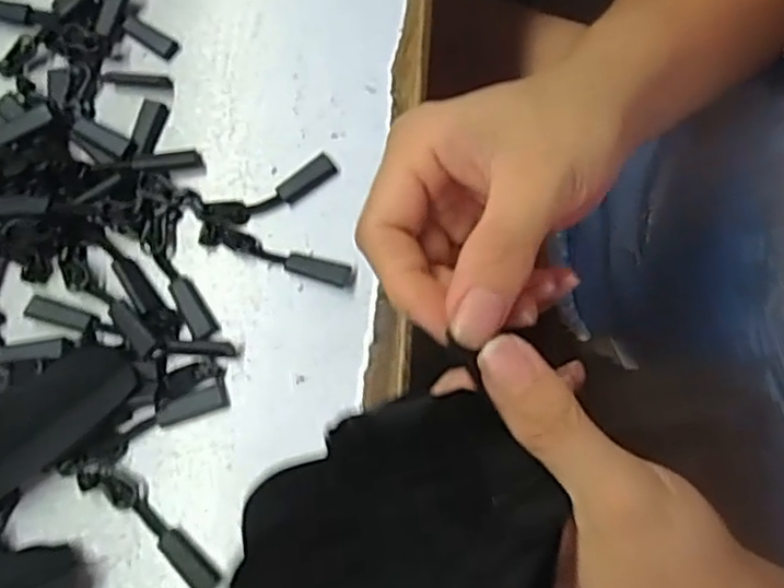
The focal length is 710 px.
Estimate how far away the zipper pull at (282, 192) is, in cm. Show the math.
Endpoints: (204, 217), (333, 161)
Actual span ~ 5.4 cm
Span in pixels = sqrt((333 - 204)**2 + (217 - 161)**2) = 141 px
Depth = focal length * actual span / span in pixels = 710 * 5.4 / 141 = 27.2 cm
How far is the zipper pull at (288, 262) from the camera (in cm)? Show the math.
Endpoints: (200, 231), (356, 281)
Actual span ~ 6.1 cm
Span in pixels = sqrt((356 - 200)**2 + (281 - 231)**2) = 164 px
Depth = focal length * actual span / span in pixels = 710 * 6.1 / 164 = 26.4 cm
